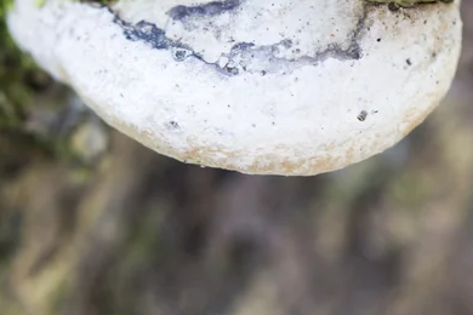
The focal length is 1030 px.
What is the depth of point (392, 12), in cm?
22.3
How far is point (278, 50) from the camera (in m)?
0.218
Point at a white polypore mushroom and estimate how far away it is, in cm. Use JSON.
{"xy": [245, 68], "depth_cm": 21.8}
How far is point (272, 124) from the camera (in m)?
0.216
